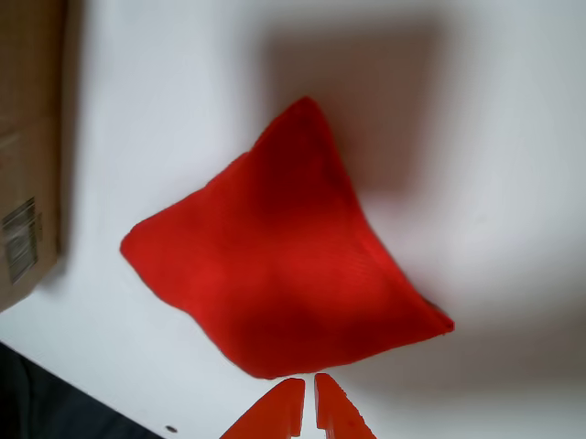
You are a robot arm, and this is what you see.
Guess how far the surface at (x=559, y=400) is from the lens. A rough figure will do.
117 millimeters
Where in the image do you see the box wall, and how far from the camera (in millimeters)?
(x=27, y=155), 106 millimeters
Say whether the surface at (x=426, y=179) is located less than 160 millimeters from the camera that shot this. Answer yes or no.
yes
